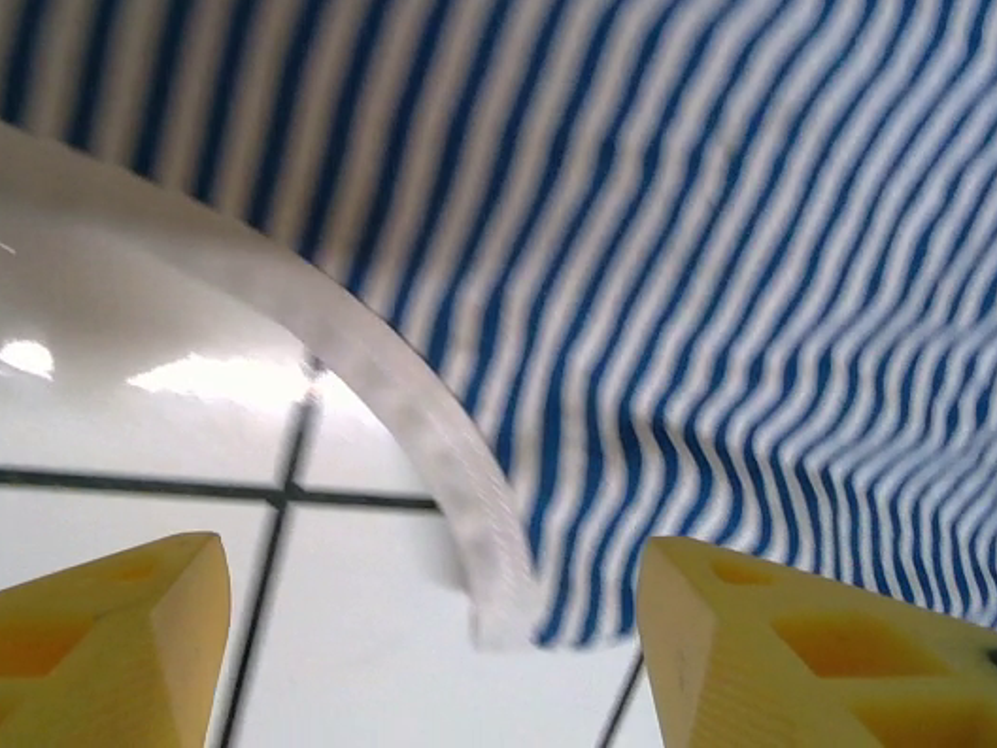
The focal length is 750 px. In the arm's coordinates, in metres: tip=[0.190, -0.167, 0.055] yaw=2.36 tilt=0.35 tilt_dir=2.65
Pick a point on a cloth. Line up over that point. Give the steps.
Cloth: pixel (648, 123)
Spot straight below the gripper: (344, 399)
Error right in the image ≈ 0.057 m
Error up in the image ≈ 0.047 m
Image right, in the arm's axes = (cos(yaw), sin(yaw)) = (cos(2.36), sin(2.36)) = (-0.710, 0.704)
Image up, in the arm's axes = (-sin(yaw), cos(yaw)) = (-0.704, -0.710)
Move = error right × image right + error up × image up = 0.057 × (-0.710, 0.704) + 0.047 × (-0.704, -0.710) = (-0.074, 0.007) m
New position = tip + move = (0.190, -0.167) + (-0.074, 0.007) = (0.116, -0.160) m
Length of the move = √((-0.074)² + 0.007²) = 0.074 m
Lined up before the move (within 0.02 m)? 0.074 ≥ 0.02, so no
